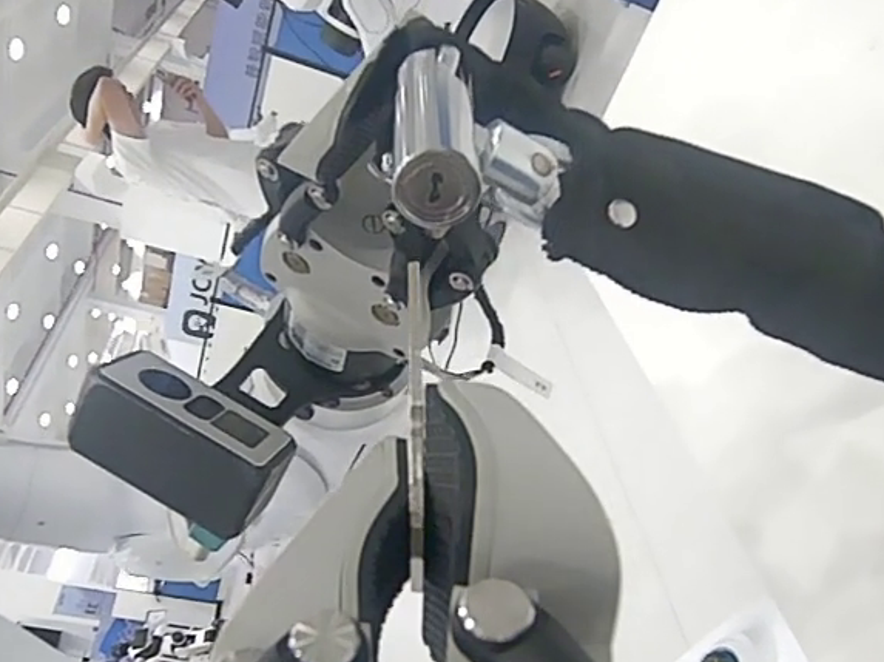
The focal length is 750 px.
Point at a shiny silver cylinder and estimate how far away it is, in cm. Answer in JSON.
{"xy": [435, 161], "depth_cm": 16.6}
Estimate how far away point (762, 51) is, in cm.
49.2
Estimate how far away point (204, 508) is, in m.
0.24
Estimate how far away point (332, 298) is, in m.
0.28
